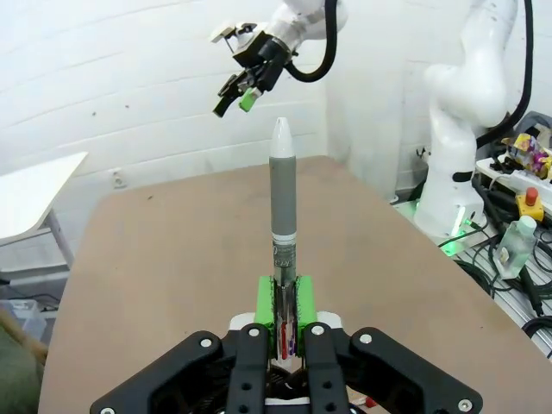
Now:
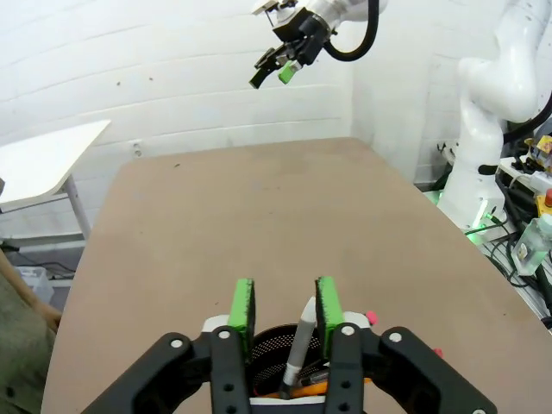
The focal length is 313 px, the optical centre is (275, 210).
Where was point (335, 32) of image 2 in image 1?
[295, 53]
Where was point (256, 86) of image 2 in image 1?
[220, 115]
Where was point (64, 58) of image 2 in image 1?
[40, 90]
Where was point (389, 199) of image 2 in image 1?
[361, 218]
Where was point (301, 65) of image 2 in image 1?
[261, 91]
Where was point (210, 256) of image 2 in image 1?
[184, 290]
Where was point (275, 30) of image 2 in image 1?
[235, 57]
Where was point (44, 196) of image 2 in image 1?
[26, 233]
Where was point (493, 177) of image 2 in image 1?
[469, 183]
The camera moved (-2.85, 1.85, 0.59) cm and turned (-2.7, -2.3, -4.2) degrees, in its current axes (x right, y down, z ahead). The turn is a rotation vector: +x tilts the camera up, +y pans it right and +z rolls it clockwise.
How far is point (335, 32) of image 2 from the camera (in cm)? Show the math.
Same point in image 1: (295, 53)
Lens distortion: too large to triangulate
Depth ≈ 53.5 cm
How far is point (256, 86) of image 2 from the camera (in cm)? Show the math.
Same point in image 1: (220, 115)
Lens distortion: too large to triangulate
Depth ≈ 56.6 cm
